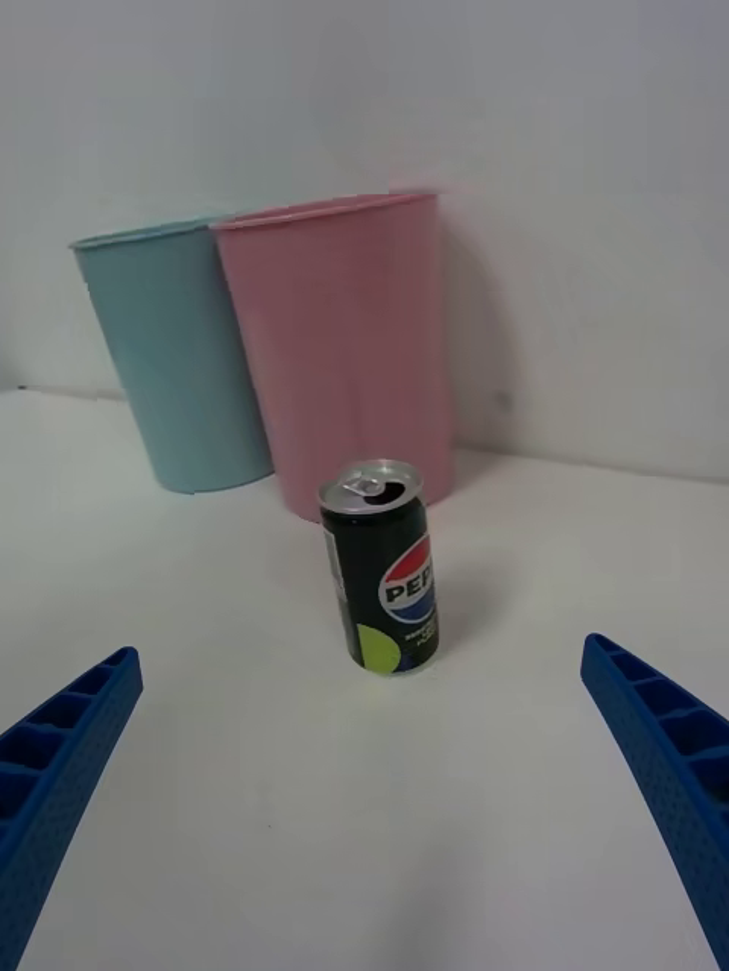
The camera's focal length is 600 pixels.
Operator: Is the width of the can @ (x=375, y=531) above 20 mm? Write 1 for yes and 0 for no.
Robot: 1
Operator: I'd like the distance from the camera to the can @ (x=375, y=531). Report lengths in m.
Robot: 0.273
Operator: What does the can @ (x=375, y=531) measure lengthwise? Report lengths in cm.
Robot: 11.1
